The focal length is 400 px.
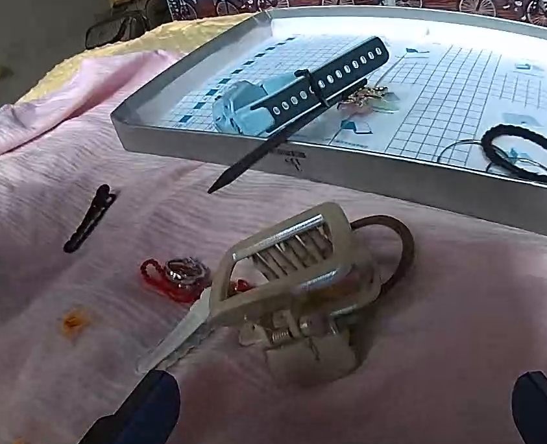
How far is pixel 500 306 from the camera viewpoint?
133 mm

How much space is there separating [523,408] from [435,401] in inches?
1.42

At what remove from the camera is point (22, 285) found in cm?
19.8

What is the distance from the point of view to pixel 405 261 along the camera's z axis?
0.527 ft

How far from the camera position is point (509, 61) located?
29.3 centimetres

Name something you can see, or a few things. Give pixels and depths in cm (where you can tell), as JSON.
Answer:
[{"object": "black hair tie", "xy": [525, 153]}, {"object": "brown hair tie", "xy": [398, 244]}, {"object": "black hair clip", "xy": [90, 218], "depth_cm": 25.9}, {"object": "light-blue watch", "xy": [281, 95], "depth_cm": 21.5}, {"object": "silver tray", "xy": [353, 173], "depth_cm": 20.1}]

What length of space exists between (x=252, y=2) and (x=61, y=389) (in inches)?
46.19

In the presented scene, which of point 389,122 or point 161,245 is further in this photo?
point 389,122

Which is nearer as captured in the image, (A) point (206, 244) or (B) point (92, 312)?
(B) point (92, 312)

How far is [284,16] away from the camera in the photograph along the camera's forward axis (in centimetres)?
42.4

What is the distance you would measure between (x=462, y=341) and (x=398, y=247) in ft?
0.183

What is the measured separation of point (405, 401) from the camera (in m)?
0.116

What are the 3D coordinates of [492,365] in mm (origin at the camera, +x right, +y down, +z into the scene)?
(74, 49, 115)

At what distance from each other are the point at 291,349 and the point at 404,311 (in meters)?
0.046

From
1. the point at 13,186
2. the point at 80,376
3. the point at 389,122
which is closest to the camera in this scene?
the point at 80,376

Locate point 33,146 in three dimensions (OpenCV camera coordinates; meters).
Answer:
(-0.246, -0.081, 0.347)

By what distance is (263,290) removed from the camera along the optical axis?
0.133 meters

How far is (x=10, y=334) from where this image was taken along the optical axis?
15.0 cm
